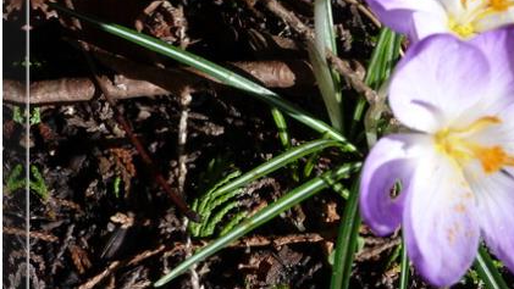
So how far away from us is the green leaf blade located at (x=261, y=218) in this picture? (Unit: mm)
307mm
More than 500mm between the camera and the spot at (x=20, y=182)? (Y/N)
N
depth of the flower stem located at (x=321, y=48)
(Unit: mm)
319mm
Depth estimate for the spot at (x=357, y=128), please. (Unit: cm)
33.2cm
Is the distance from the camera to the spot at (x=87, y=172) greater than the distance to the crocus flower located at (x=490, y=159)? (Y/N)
Y
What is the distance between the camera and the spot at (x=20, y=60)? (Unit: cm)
29.8cm
